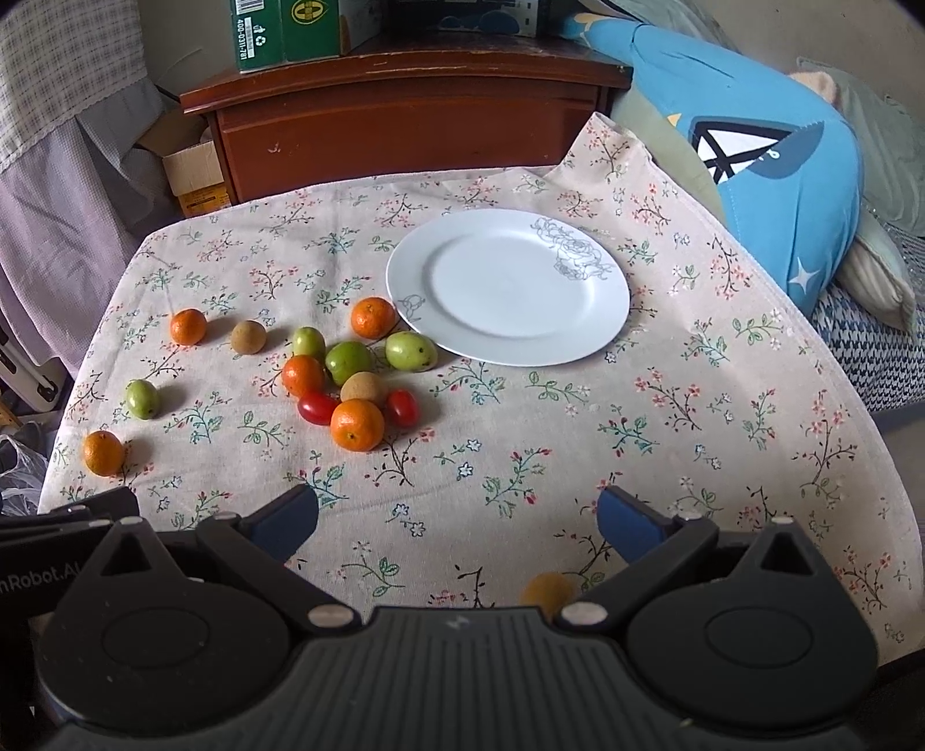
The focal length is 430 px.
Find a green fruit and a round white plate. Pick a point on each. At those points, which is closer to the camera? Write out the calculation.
Green fruit: pixel (412, 353), depth: about 28.9 cm
Round white plate: pixel (499, 285), depth: about 35.8 cm
Compare the depths: 28.9 < 35.8
Closer: green fruit
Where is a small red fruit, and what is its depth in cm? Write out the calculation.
Pixel: (403, 413)
Edges: (402, 389), (402, 427)
Apparent size = 427 - 389 = 38 px
Physical size: about 2.5 cm
Depth = focal length * physical size / apparent size = 430 * 2.5 / 38 = 28.3 cm
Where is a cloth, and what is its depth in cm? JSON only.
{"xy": [717, 408], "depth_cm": 28.7}
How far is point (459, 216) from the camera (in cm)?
40.3
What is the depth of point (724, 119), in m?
0.25
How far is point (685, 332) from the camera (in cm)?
33.5
